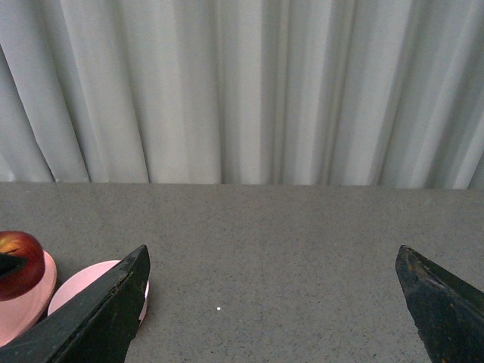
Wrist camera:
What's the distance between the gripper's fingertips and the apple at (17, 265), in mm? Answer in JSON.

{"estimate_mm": 317}

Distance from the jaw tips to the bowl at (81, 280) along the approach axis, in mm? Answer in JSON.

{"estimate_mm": 217}

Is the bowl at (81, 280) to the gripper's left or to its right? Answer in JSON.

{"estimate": "left"}

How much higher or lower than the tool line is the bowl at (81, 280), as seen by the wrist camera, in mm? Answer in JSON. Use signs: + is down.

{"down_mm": 255}

